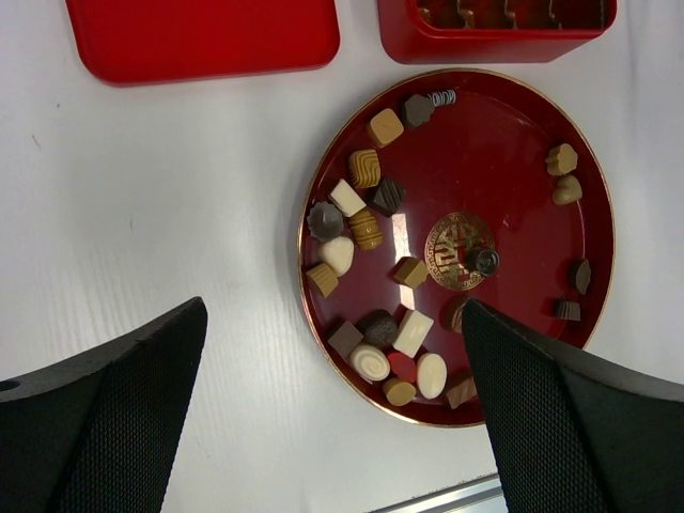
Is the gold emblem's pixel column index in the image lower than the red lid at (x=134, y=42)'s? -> no
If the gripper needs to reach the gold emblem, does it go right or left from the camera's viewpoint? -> right
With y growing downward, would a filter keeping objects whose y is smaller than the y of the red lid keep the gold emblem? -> no
